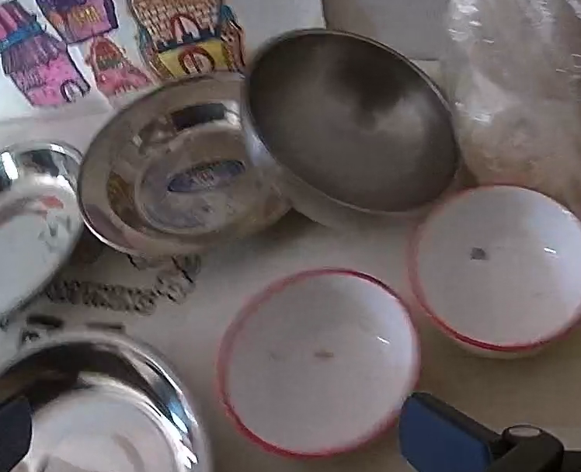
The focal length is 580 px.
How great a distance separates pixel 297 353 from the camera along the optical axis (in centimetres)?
28.9

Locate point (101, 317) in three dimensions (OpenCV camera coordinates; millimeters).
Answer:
(-115, 50, 337)

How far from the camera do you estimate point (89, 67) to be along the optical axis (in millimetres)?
434

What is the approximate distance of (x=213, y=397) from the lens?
0.285 m

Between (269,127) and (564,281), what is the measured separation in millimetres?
166

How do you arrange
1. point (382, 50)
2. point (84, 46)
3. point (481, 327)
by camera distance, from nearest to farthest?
point (481, 327)
point (382, 50)
point (84, 46)

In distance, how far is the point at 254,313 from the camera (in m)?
0.275

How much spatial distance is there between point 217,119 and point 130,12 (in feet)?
0.331

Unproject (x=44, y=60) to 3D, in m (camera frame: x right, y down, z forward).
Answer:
(-0.200, -0.148, 0.431)

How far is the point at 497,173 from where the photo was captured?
0.936 feet

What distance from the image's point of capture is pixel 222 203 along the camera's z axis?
368 mm

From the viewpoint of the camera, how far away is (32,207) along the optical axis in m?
0.419

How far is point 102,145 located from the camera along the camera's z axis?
388mm

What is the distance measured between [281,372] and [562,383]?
0.458 feet

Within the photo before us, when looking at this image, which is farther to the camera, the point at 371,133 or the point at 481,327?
the point at 371,133

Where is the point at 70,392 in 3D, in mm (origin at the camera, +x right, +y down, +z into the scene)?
(-115, 83, 281)

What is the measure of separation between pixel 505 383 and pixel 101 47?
0.359 m

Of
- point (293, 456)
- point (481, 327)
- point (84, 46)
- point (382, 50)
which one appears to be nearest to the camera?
point (293, 456)

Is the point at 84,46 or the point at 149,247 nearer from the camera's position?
the point at 149,247

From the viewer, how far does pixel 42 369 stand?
288 mm

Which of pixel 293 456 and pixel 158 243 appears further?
pixel 158 243

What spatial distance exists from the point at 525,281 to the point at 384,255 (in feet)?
0.263

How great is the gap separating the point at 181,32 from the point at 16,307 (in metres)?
0.221
